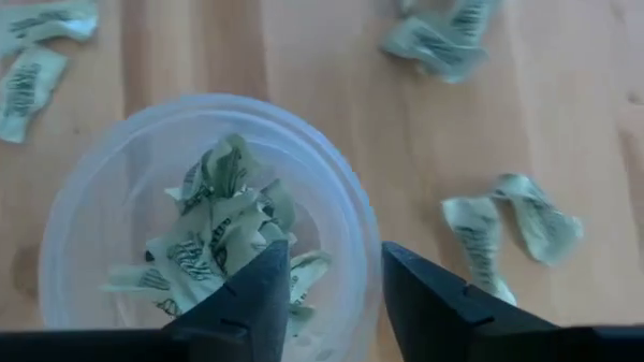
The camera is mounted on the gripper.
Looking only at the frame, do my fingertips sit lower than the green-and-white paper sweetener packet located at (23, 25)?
Yes.
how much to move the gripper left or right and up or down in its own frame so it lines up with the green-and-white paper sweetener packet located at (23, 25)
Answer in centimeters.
18.5 cm to the left / 7.9 cm up.
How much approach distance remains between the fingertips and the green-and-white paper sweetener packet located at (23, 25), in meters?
0.137 m.
